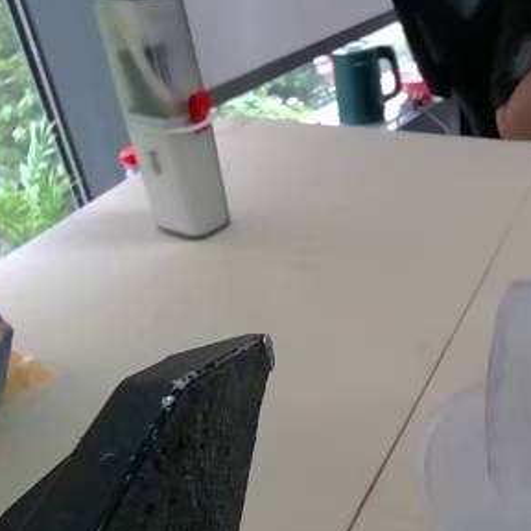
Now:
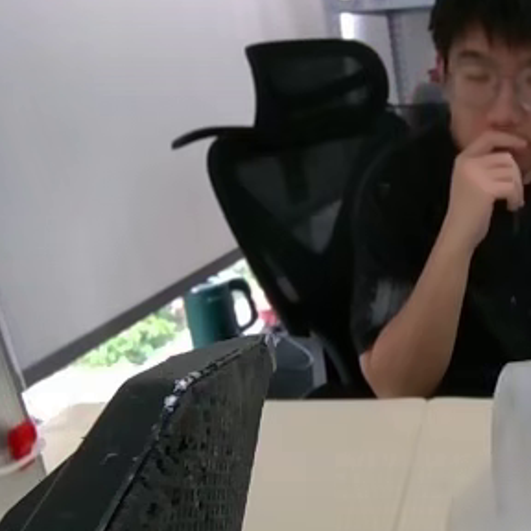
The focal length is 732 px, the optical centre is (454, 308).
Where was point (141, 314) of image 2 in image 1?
[297, 62]
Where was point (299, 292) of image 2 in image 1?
[444, 54]
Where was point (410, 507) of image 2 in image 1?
[521, 224]
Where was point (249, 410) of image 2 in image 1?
on the gripper
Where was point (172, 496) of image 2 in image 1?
on the gripper
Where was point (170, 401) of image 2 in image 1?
on the gripper
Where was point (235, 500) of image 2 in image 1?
on the gripper
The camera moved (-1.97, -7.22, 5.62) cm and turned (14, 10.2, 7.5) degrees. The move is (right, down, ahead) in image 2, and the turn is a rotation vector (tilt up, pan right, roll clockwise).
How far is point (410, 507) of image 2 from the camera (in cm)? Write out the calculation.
Match in image 1: (521, 224)
Lens distortion: small
Without the rotation = (521, 224) rotated by (-14, -10.2, -7.5) degrees = (390, 404)
Parallax in y = 404 − 507 = -103 px
Pixels from centre = 404 − 308 = 96 px
Depth = (focal length × move down − pixels from centre × move ahead) ÷ parallax = (732 × (-7.22) − 96 × 5.62) ÷ (-103) = (-5285.04 − 539.52) ÷ (-103) = -5824.56 ÷ (-103) = 56.5 cm
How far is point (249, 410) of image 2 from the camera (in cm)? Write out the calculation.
Match in image 1: it moves with the camera, so can't triangulate
Depth by eye ≈ 9.4 cm
